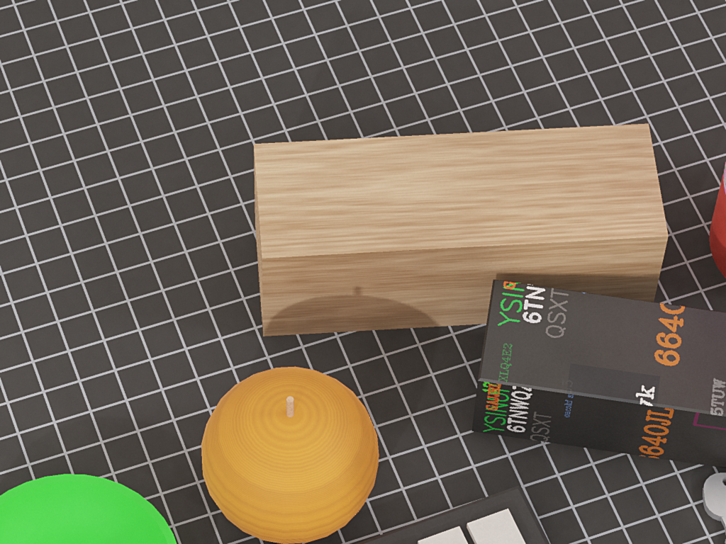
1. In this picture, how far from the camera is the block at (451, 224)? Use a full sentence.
Along the camera's viewing axis, the block at (451, 224) is 95.1 centimeters out.
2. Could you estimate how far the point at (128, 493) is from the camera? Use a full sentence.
From the lens, the point at (128, 493) is about 92.5 centimeters away.
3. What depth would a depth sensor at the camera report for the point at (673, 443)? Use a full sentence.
The z-distance from the camera to the point at (673, 443) is 95.0 centimeters.
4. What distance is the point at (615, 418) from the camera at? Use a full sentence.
Looking through the camera, the point at (615, 418) is about 94.1 centimeters away.
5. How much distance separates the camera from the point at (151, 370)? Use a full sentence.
Along the camera's viewing axis, the point at (151, 370) is 97.6 centimeters out.
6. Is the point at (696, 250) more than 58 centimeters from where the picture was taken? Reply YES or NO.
YES.
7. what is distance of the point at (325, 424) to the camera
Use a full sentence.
The point at (325, 424) has a depth from the camera of 90.0 centimeters.
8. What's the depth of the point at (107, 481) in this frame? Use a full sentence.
The estimated depth of the point at (107, 481) from the camera is 92.8 centimeters.
